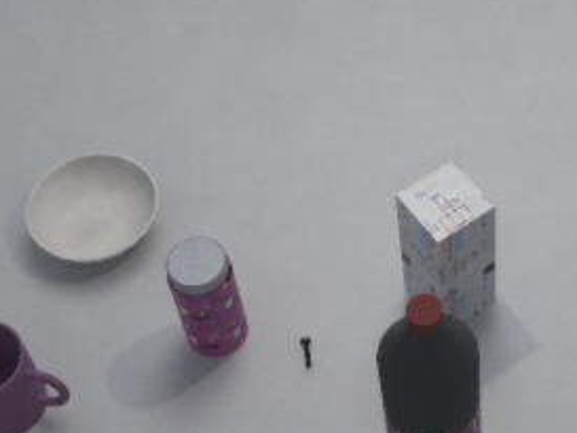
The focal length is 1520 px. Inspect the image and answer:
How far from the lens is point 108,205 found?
1713 mm

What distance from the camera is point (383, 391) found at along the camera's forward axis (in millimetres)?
1323

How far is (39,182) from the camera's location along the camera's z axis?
169.8 cm

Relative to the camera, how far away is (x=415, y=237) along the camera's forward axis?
1.480 m

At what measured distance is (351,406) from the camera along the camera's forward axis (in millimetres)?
1547

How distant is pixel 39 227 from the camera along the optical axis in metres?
1.684

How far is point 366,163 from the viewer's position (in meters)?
1.711
